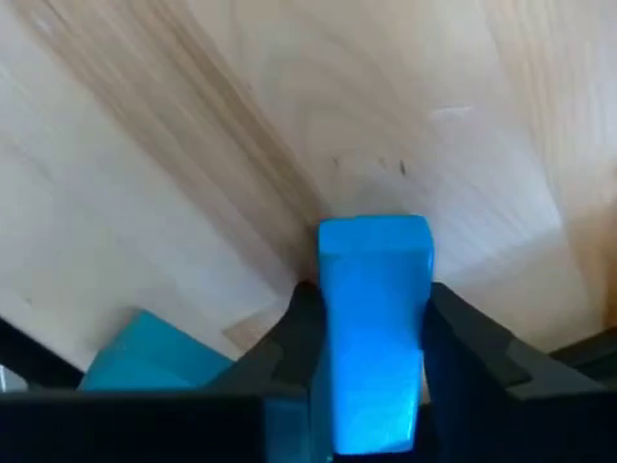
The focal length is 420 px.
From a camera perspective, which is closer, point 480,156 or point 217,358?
point 480,156

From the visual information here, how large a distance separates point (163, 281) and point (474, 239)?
77 mm

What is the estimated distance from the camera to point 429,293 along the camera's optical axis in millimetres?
92

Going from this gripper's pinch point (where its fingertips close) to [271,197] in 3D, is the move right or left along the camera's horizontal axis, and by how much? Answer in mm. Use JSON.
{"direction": "left", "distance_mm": 27}

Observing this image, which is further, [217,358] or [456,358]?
[217,358]

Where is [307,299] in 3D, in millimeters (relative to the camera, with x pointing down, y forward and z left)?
(15, 91, 0)

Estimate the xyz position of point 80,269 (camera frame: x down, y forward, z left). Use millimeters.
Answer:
(9, 106, 55)

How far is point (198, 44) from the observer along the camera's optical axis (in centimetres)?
7.6

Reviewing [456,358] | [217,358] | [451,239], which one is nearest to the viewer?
[456,358]

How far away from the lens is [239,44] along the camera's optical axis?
7.6 cm

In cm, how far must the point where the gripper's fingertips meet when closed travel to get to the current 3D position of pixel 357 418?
3.1

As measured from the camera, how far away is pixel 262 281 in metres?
0.106

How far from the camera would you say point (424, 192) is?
91 mm

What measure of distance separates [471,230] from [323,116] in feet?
0.144

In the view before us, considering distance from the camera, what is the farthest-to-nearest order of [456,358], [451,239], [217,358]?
[217,358]
[451,239]
[456,358]

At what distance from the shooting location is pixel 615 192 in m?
0.089

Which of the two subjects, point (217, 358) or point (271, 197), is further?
point (217, 358)

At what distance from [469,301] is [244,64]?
3.12 inches

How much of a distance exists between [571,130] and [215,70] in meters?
0.072

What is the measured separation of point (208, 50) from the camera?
0.076 metres

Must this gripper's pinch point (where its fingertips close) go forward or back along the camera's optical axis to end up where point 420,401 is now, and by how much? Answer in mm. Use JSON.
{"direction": "forward", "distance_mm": 18}

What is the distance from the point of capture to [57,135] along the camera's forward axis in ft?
0.284

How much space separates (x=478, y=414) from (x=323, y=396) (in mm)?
27

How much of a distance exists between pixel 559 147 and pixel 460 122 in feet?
0.074

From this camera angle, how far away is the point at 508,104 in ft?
0.260

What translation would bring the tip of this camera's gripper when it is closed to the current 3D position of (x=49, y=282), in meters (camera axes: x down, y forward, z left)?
(-0.006, 0.000, 0.083)

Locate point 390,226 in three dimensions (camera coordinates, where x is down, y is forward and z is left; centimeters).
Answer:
(-0.1, 9.0, -1.8)
